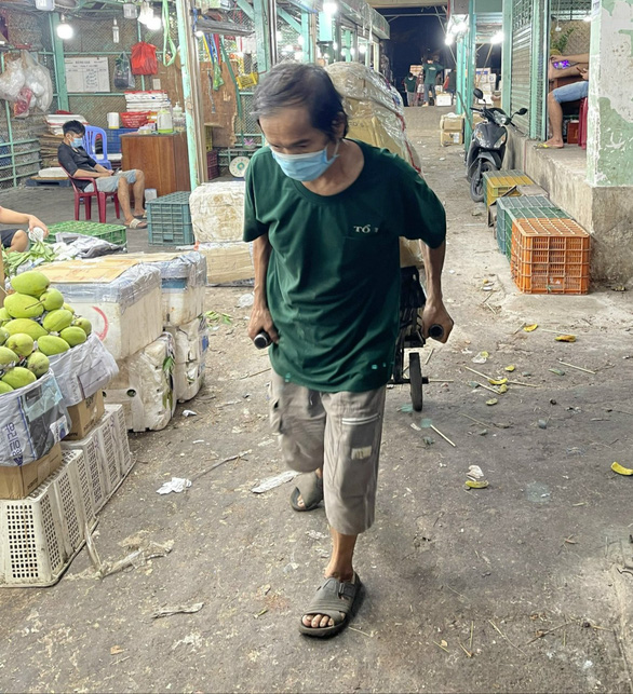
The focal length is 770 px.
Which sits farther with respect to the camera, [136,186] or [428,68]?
[428,68]

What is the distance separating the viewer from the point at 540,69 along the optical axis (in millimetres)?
10055

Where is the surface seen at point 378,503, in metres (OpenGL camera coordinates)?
(0.28, -0.70, -3.44)

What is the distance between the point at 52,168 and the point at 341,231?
14087 mm

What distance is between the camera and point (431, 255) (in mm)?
2633

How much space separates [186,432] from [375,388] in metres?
2.05

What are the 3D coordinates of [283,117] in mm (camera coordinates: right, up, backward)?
(-94, 658, -2193)

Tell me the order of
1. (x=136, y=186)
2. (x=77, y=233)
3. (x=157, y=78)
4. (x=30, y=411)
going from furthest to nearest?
(x=157, y=78), (x=136, y=186), (x=77, y=233), (x=30, y=411)

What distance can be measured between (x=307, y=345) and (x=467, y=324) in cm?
364

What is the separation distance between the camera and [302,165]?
225 cm

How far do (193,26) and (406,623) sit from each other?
735 cm

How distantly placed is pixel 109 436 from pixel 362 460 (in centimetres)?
162

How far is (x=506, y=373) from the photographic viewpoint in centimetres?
491

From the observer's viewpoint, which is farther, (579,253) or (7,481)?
(579,253)

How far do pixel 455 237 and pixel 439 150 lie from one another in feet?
36.1

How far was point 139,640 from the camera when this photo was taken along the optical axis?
2.61 m

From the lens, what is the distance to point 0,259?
11.9 ft

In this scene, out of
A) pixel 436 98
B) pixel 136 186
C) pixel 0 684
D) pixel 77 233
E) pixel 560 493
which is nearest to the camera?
pixel 0 684

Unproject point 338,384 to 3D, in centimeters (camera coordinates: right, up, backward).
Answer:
(7, -12, -246)

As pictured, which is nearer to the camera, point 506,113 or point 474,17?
point 506,113

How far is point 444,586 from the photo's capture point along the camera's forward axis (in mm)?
2828

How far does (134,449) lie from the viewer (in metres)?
4.08

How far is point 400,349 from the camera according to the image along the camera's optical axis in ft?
13.1
